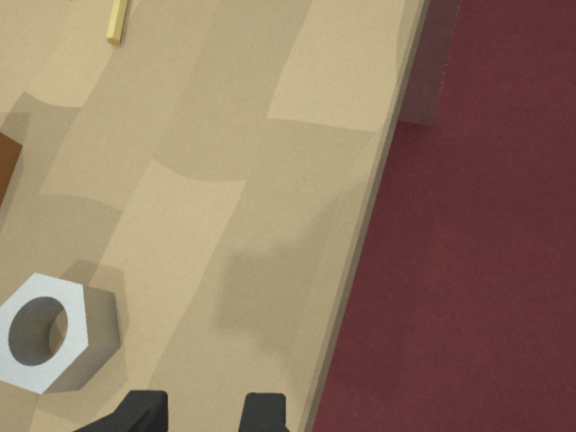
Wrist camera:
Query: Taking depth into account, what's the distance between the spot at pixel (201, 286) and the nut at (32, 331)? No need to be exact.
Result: 7 cm
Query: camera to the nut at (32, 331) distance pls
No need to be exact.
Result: 16 cm
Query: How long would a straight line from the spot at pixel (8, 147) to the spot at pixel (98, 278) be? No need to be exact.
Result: 8 cm
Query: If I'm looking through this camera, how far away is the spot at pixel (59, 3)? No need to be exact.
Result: 24 cm
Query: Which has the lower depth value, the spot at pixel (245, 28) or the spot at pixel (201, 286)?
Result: The spot at pixel (201, 286)
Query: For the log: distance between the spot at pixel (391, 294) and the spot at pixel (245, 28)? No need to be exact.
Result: 75 cm
